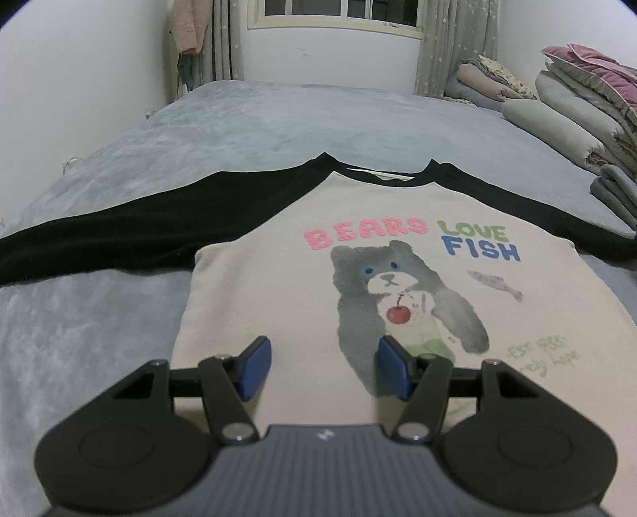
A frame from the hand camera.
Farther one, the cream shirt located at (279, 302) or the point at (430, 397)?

cream shirt located at (279, 302)

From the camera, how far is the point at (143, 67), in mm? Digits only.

1350

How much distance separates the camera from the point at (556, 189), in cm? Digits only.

43.3

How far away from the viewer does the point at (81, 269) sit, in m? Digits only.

0.191

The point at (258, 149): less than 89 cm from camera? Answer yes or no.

yes

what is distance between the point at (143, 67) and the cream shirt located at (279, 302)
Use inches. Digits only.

86.8

